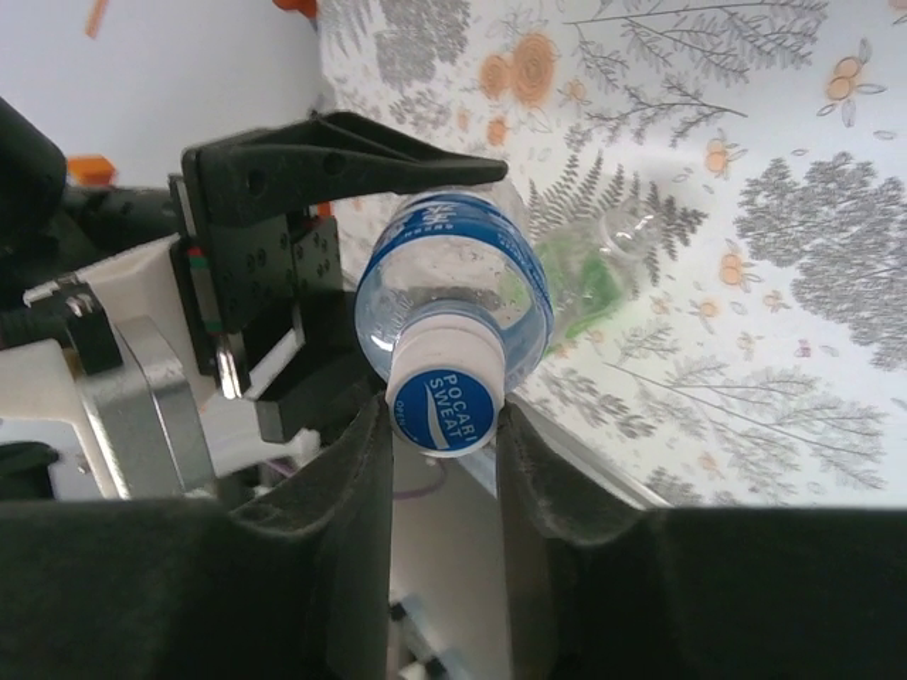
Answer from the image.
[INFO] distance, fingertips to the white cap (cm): 2.2
